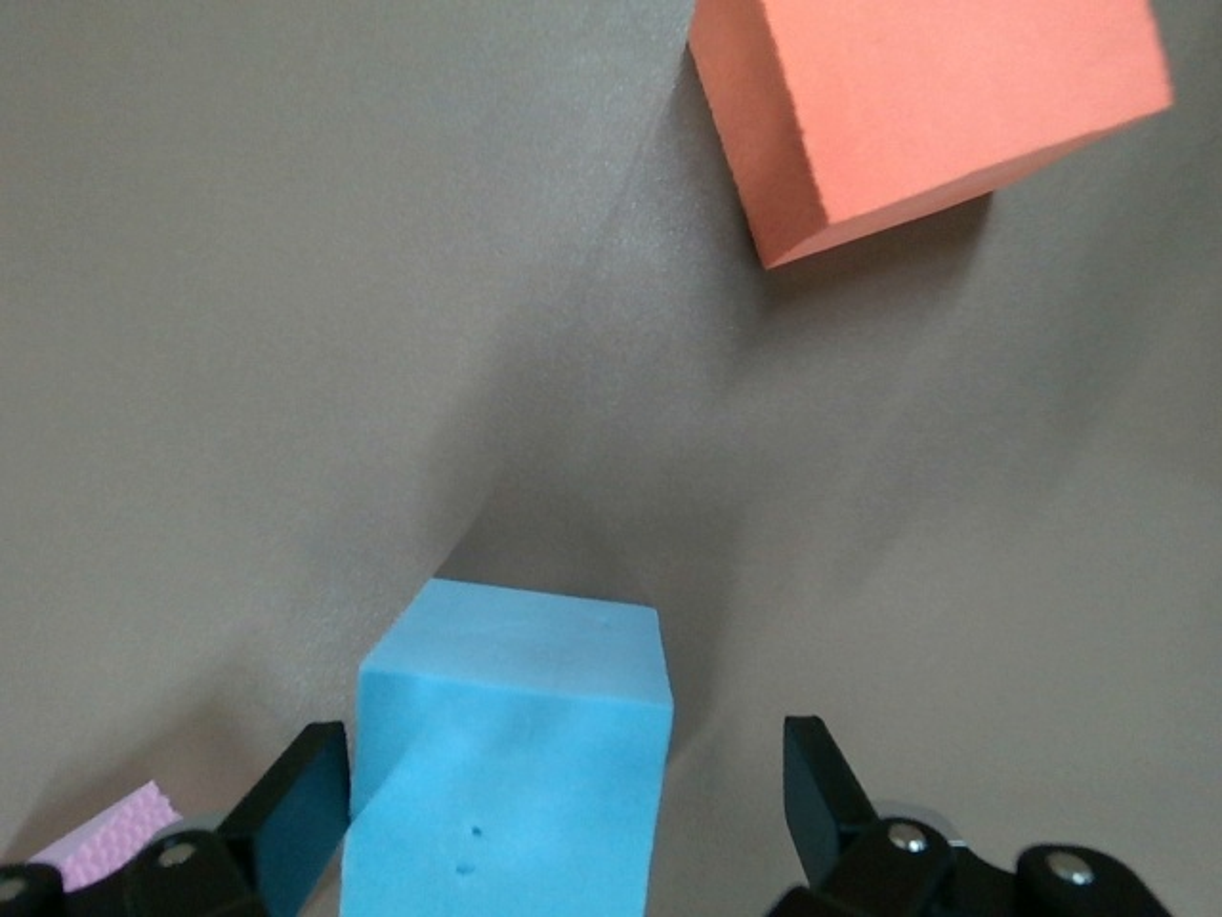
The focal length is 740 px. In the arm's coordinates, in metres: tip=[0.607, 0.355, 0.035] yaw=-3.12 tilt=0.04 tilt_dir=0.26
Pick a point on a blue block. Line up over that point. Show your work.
Blue block: pixel (514, 746)
Spot straight below the gripper: (566, 730)
Error right in the picture ~ -0.008 m
Error up in the picture ~ 0.008 m, ignoring height (the point only appears below the landing spot because of the viewpoint)
Picture right, in the arm's axes = (cos(yaw), sin(yaw)) = (cos(-3.12), sin(-3.12)) = (-1.000, -0.022)
Picture up, in the arm's axes = (-sin(yaw), cos(yaw)) = (0.022, -1.000)
Move = error right * picture right + error up * picture up = -0.008 * (-1.000, -0.022) + 0.008 * (0.022, -1.000) = (0.008, -0.008) m
Target = tip + move = (0.607, 0.355) + (0.008, -0.008) = (0.615, 0.347) m
Distance to move = sqrt(0.008**2 + (-0.008)**2) = 0.011 m
Lined up to begin with (within 0.02 m)? 0.011 < 0.02, so yes
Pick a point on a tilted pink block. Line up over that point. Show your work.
Tilted pink block: pixel (105, 831)
Spot straight below the gripper: (566, 730)
Error right in the picture ~ -0.120 m
Error up in the picture ~ -0.036 m
Picture right, in the arm's axes = (cos(yaw), sin(yaw)) = (cos(-3.12), sin(-3.12)) = (-1.000, -0.022)
Picture up, in the arm's axes = (-sin(yaw), cos(yaw)) = (0.022, -1.000)
Move = error right * picture right + error up * picture up = -0.120 * (-1.000, -0.022) + (-0.036) * (0.022, -1.000) = (0.119, 0.039) m
Target = tip + move = (0.607, 0.355) + (0.119, 0.039) = (0.726, 0.394) m
Distance to move = sqrt(0.119**2 + 0.039**2) = 0.125 m
Lined up to begin with (within 0.02 m)? 0.125 >= 0.02, so no
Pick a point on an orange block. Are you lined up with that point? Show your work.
Orange block: pixel (915, 115)
Spot straight below the gripper: (566, 730)
Error right in the picture ~ 0.065 m
Error up in the picture ~ 0.123 m
Picture right, in the arm's axes = (cos(yaw), sin(yaw)) = (cos(-3.12), sin(-3.12)) = (-1.000, -0.022)
Picture up, in the arm's axes = (-sin(yaw), cos(yaw)) = (0.022, -1.000)
Move = error right * picture right + error up * picture up = 0.065 * (-1.000, -0.022) + 0.123 * (0.022, -1.000) = (-0.062, -0.124) m
Target = tip + move = (0.607, 0.355) + (-0.062, -0.124) = (0.545, 0.231) m
Distance to move = sqrt((-0.062)**2 + (-0.124)**2) = 0.139 m
Lined up (within 0.02 m)? 0.139 >= 0.02, so no
